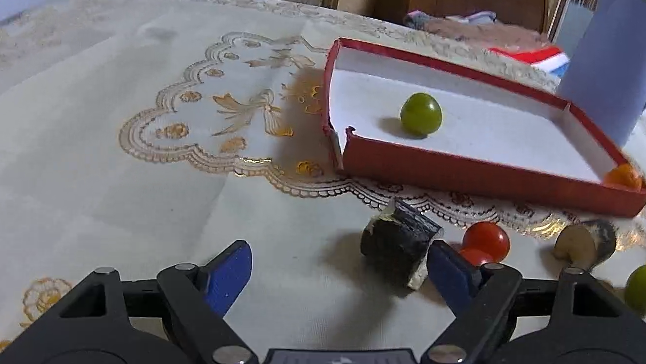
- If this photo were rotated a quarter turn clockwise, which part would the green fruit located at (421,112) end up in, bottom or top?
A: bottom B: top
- A
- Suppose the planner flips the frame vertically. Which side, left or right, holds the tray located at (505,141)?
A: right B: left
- A
